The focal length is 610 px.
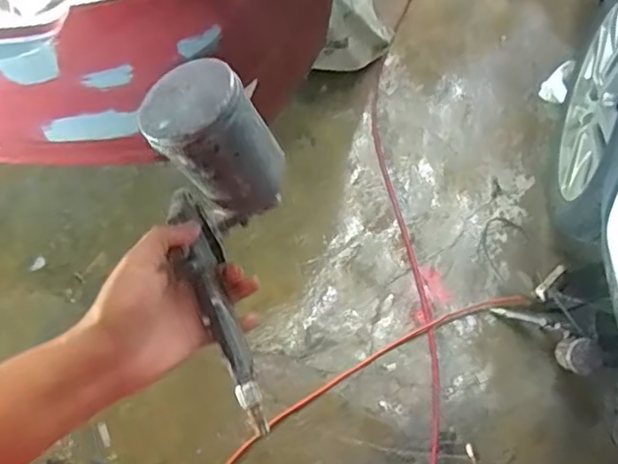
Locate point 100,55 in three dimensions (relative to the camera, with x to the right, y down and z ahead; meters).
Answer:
(-0.404, -0.342, 1.177)

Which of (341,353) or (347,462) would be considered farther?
(341,353)

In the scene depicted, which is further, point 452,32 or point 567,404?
point 452,32

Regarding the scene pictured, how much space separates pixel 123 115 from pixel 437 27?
1.271 m

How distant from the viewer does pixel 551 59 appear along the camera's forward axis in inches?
78.59

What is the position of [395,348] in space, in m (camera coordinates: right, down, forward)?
(0.217, 0.292, 1.526)

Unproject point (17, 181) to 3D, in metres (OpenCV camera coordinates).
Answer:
(-0.917, -0.160, 1.910)

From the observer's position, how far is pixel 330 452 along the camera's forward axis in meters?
1.407

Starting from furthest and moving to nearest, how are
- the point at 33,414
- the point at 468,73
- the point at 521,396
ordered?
the point at 468,73 → the point at 521,396 → the point at 33,414

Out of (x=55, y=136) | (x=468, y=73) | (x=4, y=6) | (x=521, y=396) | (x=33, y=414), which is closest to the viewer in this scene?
(x=33, y=414)

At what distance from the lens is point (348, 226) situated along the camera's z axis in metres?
1.758

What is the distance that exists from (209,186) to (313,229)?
1268 millimetres

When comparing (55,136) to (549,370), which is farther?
(549,370)

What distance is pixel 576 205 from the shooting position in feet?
4.804

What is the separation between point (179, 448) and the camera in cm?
142.6

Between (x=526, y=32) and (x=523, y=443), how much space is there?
1.371m

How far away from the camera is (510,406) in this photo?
4.838 feet

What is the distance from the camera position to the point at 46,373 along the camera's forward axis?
0.407 meters

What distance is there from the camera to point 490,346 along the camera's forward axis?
1.550m

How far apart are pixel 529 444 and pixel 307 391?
0.533 m

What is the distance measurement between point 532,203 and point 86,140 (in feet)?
3.948

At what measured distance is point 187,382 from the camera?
59.41 inches

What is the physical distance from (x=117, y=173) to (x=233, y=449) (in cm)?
92.5
